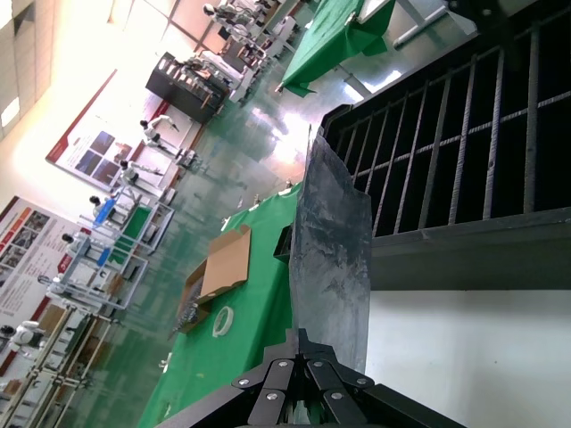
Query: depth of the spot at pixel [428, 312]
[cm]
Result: It's 50.4 centimeters away.
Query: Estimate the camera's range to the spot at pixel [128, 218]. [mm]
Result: About 6122 millimeters.
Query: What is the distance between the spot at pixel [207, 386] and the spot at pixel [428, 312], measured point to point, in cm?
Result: I'd say 69.1 centimeters.
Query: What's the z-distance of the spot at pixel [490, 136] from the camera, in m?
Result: It's roughly 0.423 meters from the lens.
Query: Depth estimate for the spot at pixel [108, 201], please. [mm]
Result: The depth is 5961 millimeters.
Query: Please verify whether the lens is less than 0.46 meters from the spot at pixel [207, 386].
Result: No.
